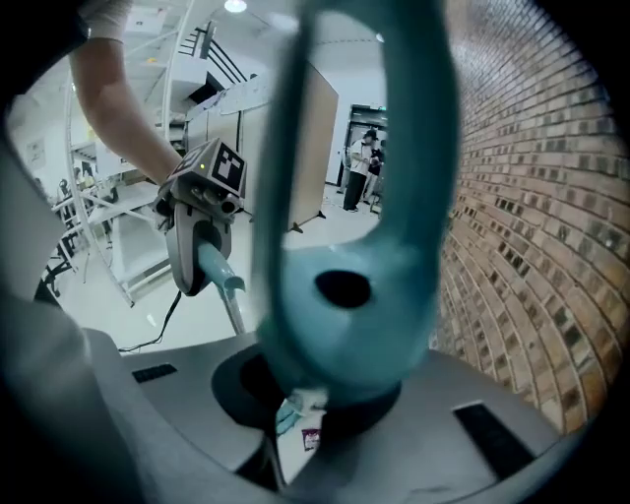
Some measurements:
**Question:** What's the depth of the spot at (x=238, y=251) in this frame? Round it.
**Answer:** 132 centimetres.

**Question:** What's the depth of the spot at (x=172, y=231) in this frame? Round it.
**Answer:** 13 centimetres.

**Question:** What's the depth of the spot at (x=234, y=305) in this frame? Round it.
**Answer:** 15 centimetres.

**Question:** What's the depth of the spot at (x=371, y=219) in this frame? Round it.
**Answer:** 269 centimetres.

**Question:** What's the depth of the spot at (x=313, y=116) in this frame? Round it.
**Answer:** 124 centimetres.

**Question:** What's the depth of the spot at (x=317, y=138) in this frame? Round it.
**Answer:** 147 centimetres.

